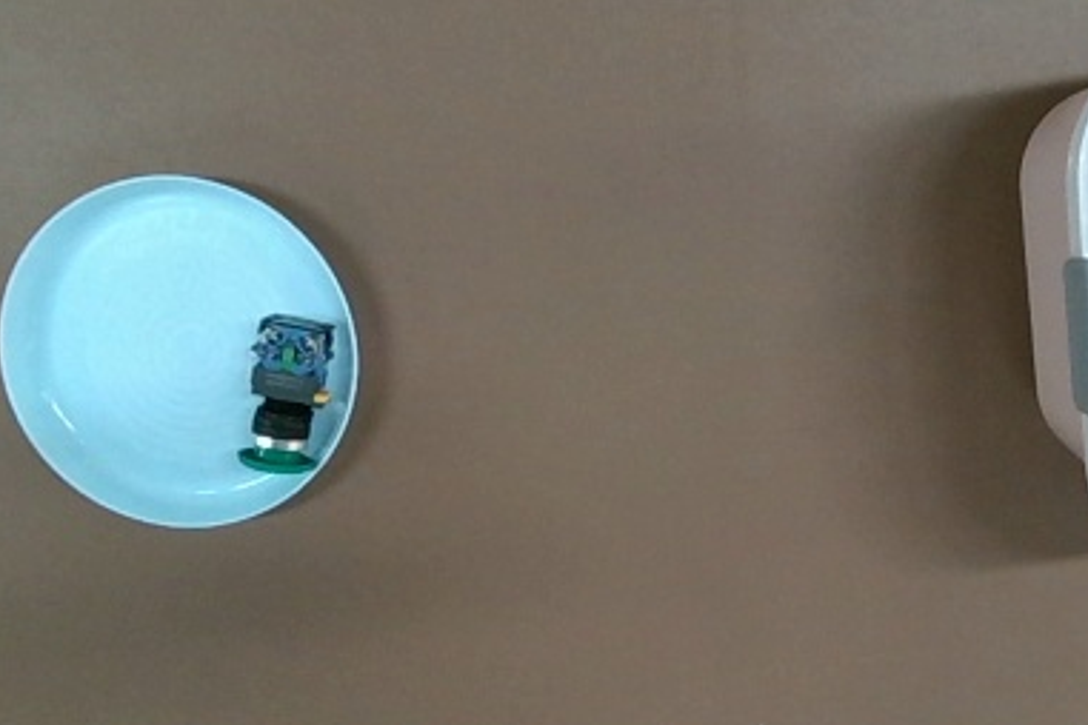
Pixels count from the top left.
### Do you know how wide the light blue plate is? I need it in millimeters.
184 mm

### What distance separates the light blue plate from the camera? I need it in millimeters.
589 mm

